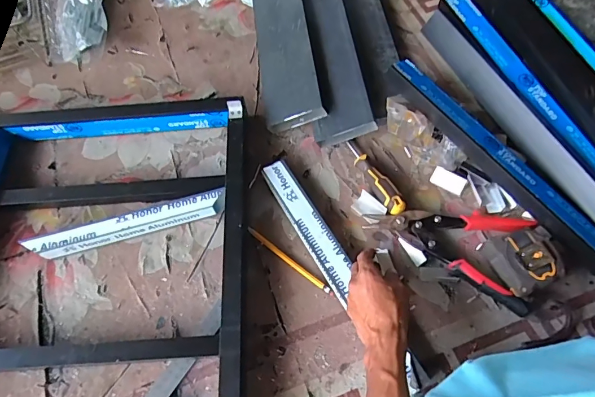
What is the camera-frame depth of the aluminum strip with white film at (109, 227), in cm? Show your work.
Edge pixels: (30, 251), (224, 198)
Actual size across the view ≈ 29.9 cm
Apparent size = √((224 − 30)² + (251 − 198)²) = 201 px
Focal length ≈ 420 px
Depth = focal length × actual size ÷ apparent size = 420 × 29.9 ÷ 201 = 62.5 cm
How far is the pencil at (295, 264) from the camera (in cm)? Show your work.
Edge pixels: (247, 229), (331, 293)
Actual size across the view ≈ 15.0 cm
Apparent size = √((331 − 247)² + (293 − 229)²) = 106 px
Depth = focal length × actual size ÷ apparent size = 420 × 15.0 ÷ 106 = 59.4 cm
